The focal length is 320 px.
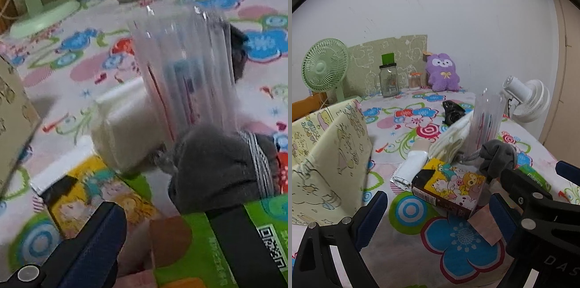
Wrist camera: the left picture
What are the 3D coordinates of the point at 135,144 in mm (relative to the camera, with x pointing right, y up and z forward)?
(-6, -1, 197)

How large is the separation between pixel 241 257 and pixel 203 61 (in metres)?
0.096

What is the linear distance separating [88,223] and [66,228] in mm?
74

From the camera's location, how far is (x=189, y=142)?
15.7 cm

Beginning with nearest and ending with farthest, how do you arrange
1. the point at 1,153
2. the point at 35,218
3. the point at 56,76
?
the point at 35,218 < the point at 1,153 < the point at 56,76

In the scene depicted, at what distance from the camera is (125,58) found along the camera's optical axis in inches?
14.67

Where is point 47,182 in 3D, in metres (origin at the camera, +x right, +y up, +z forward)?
(-0.068, -0.027, 0.217)

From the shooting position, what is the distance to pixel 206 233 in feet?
0.431

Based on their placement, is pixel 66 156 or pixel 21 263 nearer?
pixel 21 263

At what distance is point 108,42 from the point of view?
43.7 centimetres

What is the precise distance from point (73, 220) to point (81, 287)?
0.092 m

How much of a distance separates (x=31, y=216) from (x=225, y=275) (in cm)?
15.9

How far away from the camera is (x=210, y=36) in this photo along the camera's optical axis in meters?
0.151

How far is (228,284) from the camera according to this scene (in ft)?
0.367

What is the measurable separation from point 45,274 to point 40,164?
19.4 centimetres

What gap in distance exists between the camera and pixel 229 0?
1.463 ft

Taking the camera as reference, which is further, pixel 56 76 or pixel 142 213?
pixel 56 76

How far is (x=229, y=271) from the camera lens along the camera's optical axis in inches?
4.55

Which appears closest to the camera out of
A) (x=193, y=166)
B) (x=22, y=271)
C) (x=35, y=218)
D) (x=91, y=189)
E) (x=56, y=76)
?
(x=22, y=271)

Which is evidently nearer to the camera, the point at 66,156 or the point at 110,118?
the point at 110,118

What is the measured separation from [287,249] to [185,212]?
0.059 meters

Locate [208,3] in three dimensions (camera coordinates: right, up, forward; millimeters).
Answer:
(90, 213, 451)

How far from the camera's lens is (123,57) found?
1.235 ft
